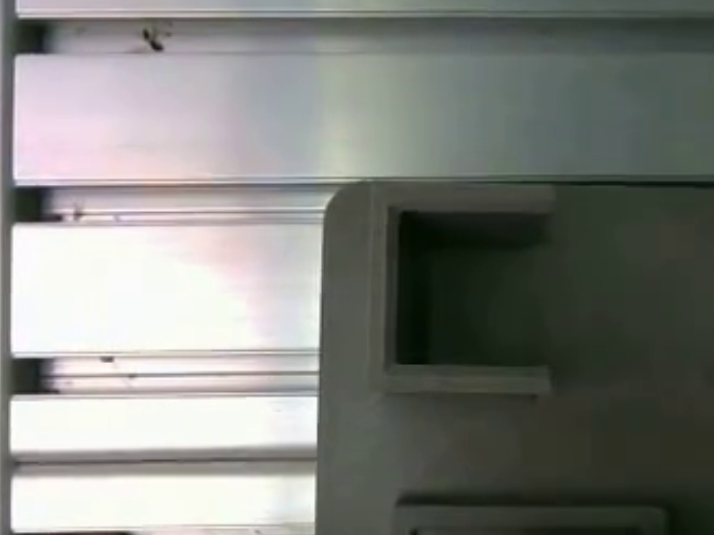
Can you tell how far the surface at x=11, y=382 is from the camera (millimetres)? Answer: The camera is 210 millimetres from the surface at x=11, y=382.
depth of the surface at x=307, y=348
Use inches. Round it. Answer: I'd estimate 8 inches.
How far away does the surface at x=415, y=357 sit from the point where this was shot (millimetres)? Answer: Roughly 180 millimetres.
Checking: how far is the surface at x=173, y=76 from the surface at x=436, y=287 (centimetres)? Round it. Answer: 8 centimetres or so.
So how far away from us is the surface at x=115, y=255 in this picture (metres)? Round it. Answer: The camera is 0.21 metres from the surface at x=115, y=255.
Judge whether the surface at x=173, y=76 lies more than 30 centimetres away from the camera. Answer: Nope
